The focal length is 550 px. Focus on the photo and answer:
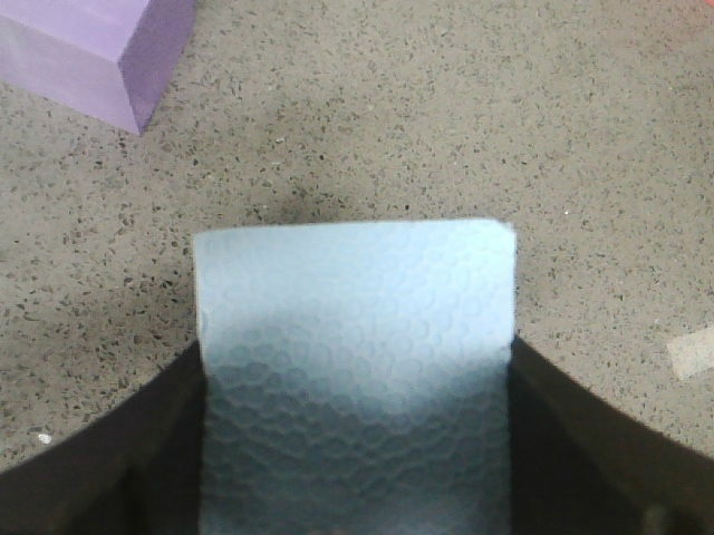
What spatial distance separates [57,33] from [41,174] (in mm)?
68

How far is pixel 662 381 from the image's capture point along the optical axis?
0.889 feet

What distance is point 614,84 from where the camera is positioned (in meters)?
0.303

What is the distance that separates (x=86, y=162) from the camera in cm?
22.3

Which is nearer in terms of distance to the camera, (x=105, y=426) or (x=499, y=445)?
(x=105, y=426)

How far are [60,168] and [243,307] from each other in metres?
0.162

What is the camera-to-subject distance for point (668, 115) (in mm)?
308

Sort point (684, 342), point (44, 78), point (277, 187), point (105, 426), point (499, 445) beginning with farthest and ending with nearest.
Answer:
point (684, 342), point (277, 187), point (44, 78), point (499, 445), point (105, 426)

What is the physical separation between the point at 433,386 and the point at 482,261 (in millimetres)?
24

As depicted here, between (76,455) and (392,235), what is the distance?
59 mm

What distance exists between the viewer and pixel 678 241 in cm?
29.2

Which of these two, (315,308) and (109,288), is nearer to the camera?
(315,308)

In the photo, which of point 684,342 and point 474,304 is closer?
point 474,304

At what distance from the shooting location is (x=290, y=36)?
25.8cm

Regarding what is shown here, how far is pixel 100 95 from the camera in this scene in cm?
20.2

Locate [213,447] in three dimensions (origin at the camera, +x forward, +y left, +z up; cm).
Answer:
(9.6, 2.5, -3.6)

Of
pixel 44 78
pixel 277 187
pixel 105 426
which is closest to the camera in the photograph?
pixel 105 426

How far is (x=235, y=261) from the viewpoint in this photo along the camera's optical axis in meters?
0.098

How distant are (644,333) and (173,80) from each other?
0.253m

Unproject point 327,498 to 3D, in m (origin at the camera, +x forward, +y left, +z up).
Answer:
(0.096, 0.005, -0.045)

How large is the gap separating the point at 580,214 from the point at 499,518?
210 millimetres

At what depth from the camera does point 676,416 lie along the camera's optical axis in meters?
0.269

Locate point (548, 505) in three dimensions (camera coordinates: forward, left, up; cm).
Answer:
(8.4, -2.9, -4.0)
